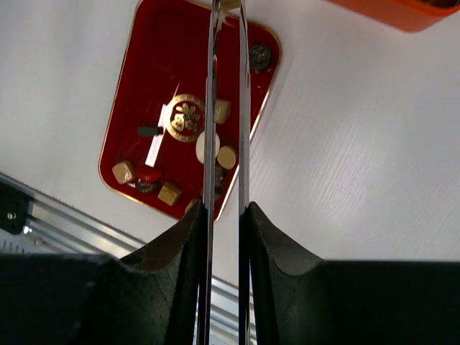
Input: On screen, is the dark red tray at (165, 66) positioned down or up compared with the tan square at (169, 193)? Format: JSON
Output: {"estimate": "up"}
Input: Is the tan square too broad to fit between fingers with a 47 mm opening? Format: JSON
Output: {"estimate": false}
